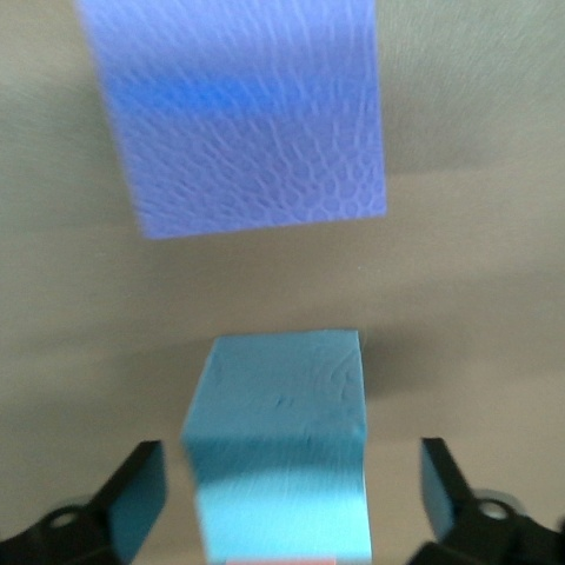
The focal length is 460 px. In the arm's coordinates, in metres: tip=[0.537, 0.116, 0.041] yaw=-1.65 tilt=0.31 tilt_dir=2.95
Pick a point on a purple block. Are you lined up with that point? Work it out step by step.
Purple block: at (244, 112)
Going straight down, the gripper lands at: (293, 450)
Gap right in the image ≈ -0.005 m
Gap up in the image ≈ 0.116 m
Image right, in the arm's axes = (cos(yaw), sin(yaw)) = (cos(-1.65), sin(-1.65)) = (-0.079, -0.997)
Image up, in the arm's axes = (-sin(yaw), cos(yaw)) = (0.997, -0.079)
Move = gap right * image right + gap up * image up = -0.005 * (-0.079, -0.997) + 0.116 * (0.997, -0.079) = (0.116, -0.004) m
New position = tip + move = (0.537, 0.116) + (0.116, -0.004) = (0.653, 0.112) m
Distance to move = sqrt(0.116^2 + (-0.004)^2) = 0.116 m
Lined up (within 0.02 m)? 0.116 >= 0.02, so no
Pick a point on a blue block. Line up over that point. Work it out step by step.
Blue block: at (279, 412)
Going straight down, the gripper lands at: (293, 450)
Gap right in the image ≈ -0.003 m
Gap up in the image ≈ 0.026 m
Image right, in the arm's axes = (cos(yaw), sin(yaw)) = (cos(-1.65), sin(-1.65)) = (-0.079, -0.997)
Image up, in the arm's axes = (-sin(yaw), cos(yaw)) = (0.997, -0.079)
Move = gap right * image right + gap up * image up = -0.003 * (-0.079, -0.997) + 0.026 * (0.997, -0.079) = (0.026, 0.001) m
New position = tip + move = (0.537, 0.116) + (0.026, 0.001) = (0.563, 0.117) m
Distance to move = sqrt(0.026^2 + 0.001^2) = 0.026 m
Already lined up (within 0.02 m)? 0.026 >= 0.02, so no
